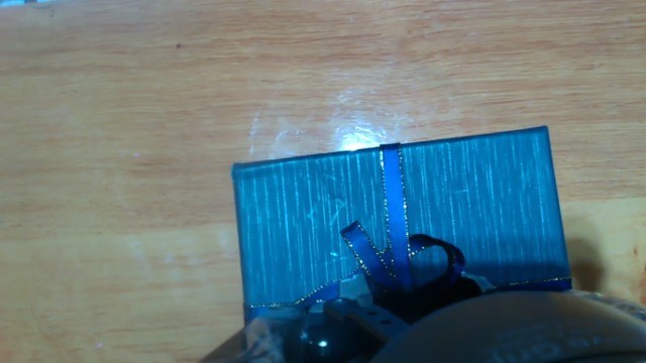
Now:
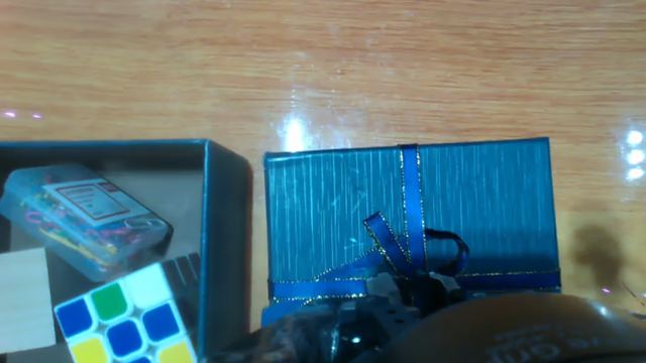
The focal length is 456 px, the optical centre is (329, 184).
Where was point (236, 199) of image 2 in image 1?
hidden
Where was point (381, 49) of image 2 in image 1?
[626, 42]
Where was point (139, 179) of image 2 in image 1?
hidden
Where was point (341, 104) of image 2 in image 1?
[594, 98]
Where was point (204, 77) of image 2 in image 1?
[451, 86]
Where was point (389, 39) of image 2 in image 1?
[632, 32]
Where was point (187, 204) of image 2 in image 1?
hidden
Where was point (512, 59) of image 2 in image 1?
out of view
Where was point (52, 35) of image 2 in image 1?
[298, 62]
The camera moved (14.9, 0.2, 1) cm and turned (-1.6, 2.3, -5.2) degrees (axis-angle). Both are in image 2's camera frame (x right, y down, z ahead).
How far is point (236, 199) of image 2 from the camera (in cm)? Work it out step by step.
Same point in image 1: hidden, so can't triangulate
Estimated depth: about 25.0 cm
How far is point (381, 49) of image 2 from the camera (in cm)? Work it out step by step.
Same point in image 1: (626, 42)
Lens distortion: small
Corrected for the turn = (626, 42) rotated by (1.6, -2.3, 5.2) degrees = (615, 58)
Disparity in x = 615 - 381 = 234 px
Pixels from centre = 615 - 329 = 286 px
Depth = (focal length * move right - pixels from centre * move ahead) / disparity = (456 * 14.9 - 286 * 1) / 234 = (6794.4 - 286) / 234 = 6508.4 / 234 = 27.8 cm
